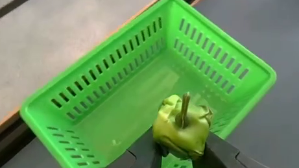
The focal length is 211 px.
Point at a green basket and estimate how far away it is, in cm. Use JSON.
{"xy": [144, 95], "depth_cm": 20.2}
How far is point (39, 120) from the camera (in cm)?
14.0
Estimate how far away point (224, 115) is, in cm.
17.5
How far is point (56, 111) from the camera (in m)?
0.162
